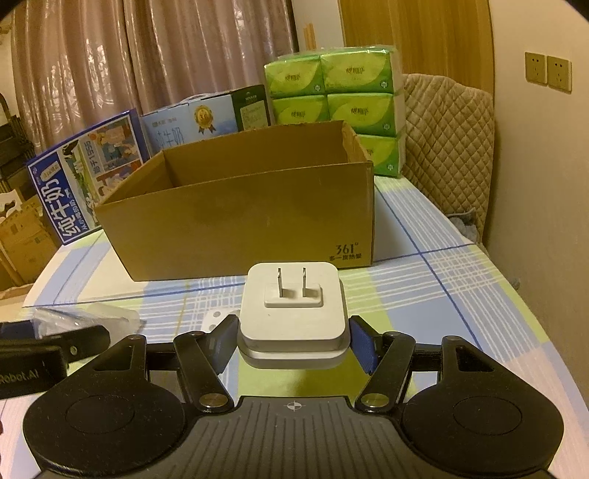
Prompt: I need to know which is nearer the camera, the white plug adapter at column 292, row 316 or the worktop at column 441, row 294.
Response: The white plug adapter

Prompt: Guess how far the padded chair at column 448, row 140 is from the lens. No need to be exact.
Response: ~61 centimetres

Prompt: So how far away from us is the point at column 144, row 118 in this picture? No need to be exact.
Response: ~49 centimetres

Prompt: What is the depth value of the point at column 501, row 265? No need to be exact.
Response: ~76 centimetres

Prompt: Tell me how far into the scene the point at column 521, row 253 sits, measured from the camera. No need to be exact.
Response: ~65 centimetres

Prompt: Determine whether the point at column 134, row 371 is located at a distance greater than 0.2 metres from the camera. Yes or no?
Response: No

